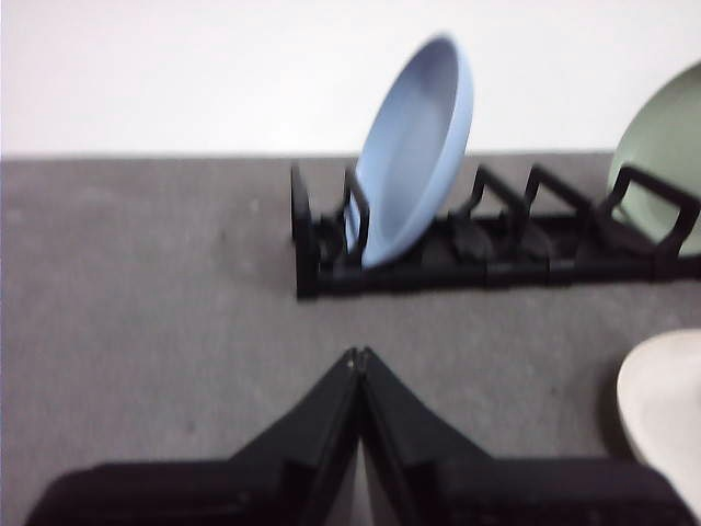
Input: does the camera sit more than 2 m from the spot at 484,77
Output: nope
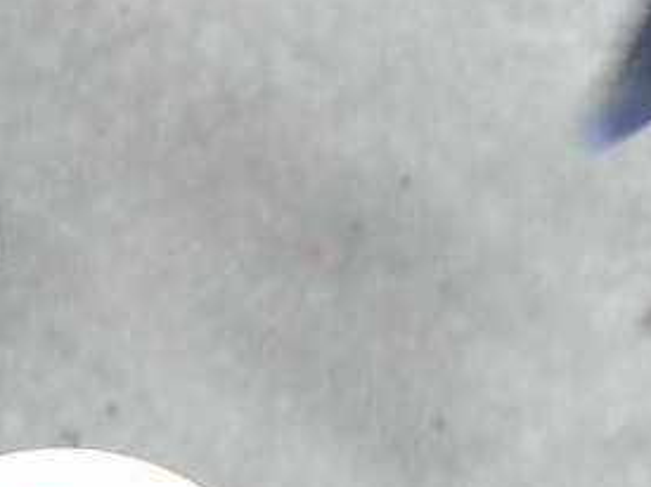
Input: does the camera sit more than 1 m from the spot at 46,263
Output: nope
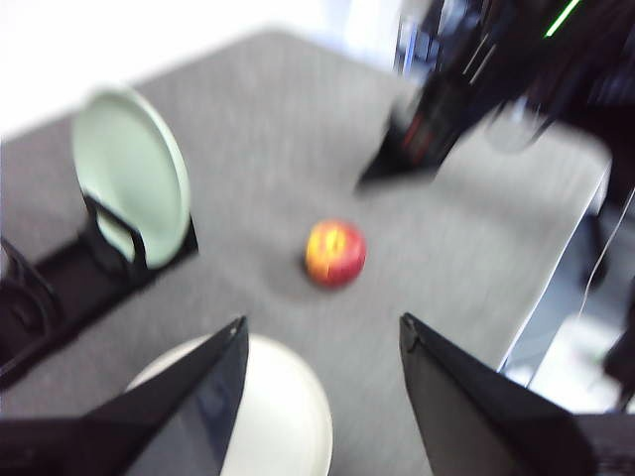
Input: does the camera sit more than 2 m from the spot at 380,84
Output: nope
